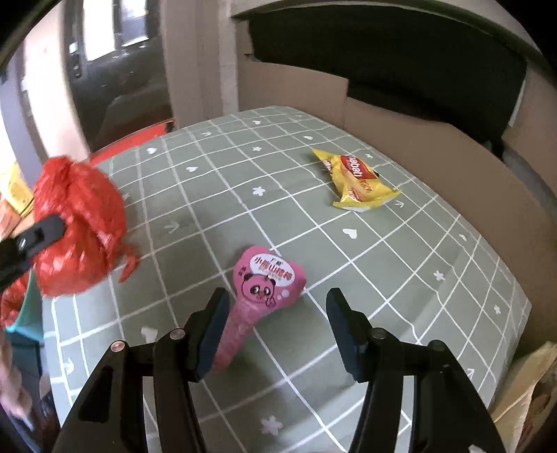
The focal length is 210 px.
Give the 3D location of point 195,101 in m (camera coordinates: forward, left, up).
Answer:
(0.622, 0.294, 0.484)

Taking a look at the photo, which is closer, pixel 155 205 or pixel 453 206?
pixel 155 205

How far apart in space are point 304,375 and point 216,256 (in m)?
0.11

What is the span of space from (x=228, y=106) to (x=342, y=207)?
2.290 feet

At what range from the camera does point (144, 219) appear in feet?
0.64

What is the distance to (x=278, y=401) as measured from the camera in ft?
0.34

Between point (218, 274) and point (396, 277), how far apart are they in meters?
0.15

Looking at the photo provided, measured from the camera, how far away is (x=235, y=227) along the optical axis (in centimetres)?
19.3

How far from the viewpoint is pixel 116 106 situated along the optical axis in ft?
2.87

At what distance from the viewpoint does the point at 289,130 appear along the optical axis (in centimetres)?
34.2

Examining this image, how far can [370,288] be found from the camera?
6.28 inches

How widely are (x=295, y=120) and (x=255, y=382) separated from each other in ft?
1.38

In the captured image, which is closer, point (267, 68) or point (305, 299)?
point (305, 299)

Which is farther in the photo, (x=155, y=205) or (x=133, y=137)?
(x=133, y=137)

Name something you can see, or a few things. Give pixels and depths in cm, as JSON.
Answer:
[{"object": "pink snack wrapper", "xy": [265, 282], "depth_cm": 13.3}, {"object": "yellow snack wrapper", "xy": [359, 183], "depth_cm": 23.2}]

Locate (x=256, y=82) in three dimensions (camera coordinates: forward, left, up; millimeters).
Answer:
(537, 65, 474)

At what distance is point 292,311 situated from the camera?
0.15 metres

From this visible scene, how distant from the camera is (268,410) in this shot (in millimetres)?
100
